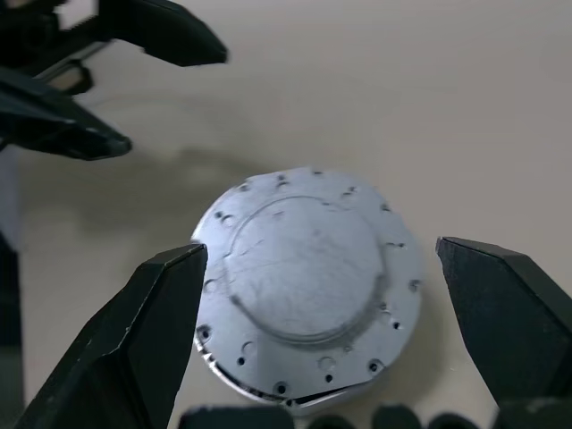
### What's the camera depth reading for the lid seen at (x=308, y=269)? Tell me briefly.
Approximately 5.1 inches.

### From where this photo was taken, how far away is the point at (x=350, y=312)? Tell me briefly.
About 4.8 inches from the camera.

### i need the depth for the point at (x=231, y=349)
Tell me briefly.
It's about 4.8 inches away.

### What's the range from the camera to the point at (x=465, y=297)? Tell me briefly.
3.4 inches from the camera.

